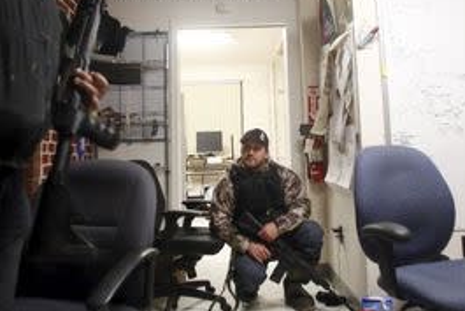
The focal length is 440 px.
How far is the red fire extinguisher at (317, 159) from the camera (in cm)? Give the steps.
Edges: (316, 135), (316, 183)
Physical size ≈ 36.3 cm
Size in pixels = 183 - 135 = 48 px
Distance = focal length × physical size / size in pixels = 440 × 36.3 / 48 = 332.7 cm
